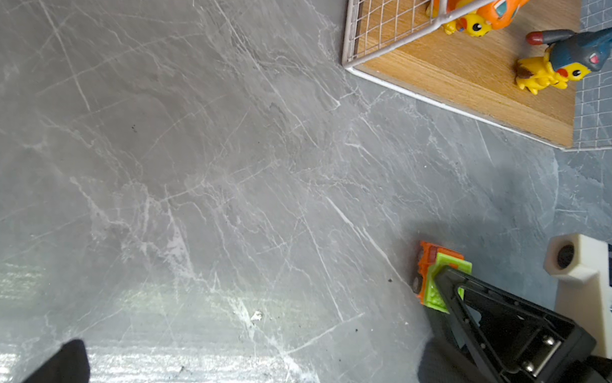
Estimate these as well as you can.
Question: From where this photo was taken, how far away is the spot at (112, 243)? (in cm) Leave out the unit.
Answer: 17.8

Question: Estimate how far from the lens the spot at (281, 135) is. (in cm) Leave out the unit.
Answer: 23.2

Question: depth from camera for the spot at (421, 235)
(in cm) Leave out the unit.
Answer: 30.6

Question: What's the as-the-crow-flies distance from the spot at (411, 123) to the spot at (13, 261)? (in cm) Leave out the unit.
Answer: 28.8

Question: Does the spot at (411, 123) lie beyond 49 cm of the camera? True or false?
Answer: false

